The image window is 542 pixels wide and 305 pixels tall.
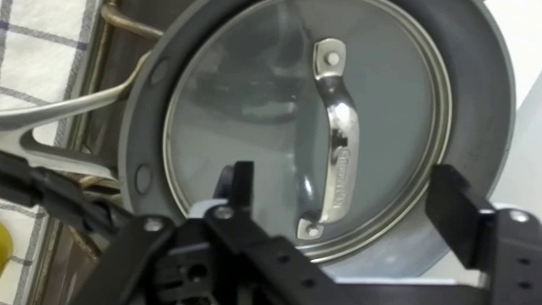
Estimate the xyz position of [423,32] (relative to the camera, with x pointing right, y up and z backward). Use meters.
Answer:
(0.080, 0.063, -0.222)

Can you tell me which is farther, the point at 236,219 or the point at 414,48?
the point at 414,48

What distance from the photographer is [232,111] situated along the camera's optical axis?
0.771 feet

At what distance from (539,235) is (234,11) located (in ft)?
0.495

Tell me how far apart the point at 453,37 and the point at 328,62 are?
0.064 m

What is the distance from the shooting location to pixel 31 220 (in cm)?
27.0

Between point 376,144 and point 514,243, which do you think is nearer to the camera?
point 514,243

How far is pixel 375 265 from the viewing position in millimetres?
276

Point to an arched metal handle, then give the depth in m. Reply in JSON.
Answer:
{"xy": [342, 144], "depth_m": 0.218}

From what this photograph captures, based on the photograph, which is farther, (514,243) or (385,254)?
(385,254)

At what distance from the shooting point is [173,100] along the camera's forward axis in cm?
21.3

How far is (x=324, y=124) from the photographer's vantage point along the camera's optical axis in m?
0.251

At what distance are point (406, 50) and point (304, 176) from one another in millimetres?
94

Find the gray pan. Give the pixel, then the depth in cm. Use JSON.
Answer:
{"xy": [480, 75], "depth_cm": 22.8}

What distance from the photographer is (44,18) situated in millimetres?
222

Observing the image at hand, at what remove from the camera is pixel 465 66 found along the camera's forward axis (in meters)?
0.230

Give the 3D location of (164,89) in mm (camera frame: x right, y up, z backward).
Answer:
(-52, 31, -207)

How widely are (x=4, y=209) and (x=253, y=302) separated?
23.1 centimetres

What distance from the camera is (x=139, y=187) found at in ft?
0.693

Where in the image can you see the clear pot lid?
(398, 87)
